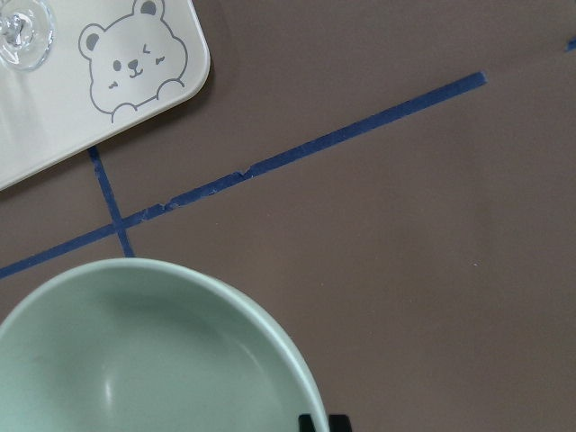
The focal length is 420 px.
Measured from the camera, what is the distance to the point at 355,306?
330 mm

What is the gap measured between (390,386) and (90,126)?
1.128 ft

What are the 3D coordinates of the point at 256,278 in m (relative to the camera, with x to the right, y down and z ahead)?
(-0.028, 0.054, 0.352)

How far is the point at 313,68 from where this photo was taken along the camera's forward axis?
1.065 feet

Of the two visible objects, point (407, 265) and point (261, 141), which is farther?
point (261, 141)

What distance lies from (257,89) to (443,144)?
0.151 m

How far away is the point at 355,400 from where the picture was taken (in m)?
0.336

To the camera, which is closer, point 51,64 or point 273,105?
point 273,105

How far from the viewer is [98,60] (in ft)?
1.229

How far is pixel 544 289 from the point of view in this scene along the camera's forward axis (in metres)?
0.293

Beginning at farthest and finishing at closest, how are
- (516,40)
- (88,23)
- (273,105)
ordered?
1. (88,23)
2. (273,105)
3. (516,40)

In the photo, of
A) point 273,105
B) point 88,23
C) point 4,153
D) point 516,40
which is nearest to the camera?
point 516,40

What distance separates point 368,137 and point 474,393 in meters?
0.208

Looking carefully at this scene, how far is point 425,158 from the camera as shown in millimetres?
307

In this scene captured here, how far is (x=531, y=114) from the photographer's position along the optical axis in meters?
0.286

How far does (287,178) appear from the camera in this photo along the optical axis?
337 mm

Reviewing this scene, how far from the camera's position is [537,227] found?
29.1 cm

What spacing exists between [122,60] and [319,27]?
177 millimetres

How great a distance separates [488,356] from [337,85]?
233mm

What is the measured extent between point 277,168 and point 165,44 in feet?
0.477

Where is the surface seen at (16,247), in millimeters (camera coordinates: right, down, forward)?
(-276, 33, 420)

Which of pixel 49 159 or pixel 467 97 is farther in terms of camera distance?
pixel 49 159

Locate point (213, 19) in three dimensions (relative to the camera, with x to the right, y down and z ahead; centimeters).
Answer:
(-6.2, -16.1, 34.4)
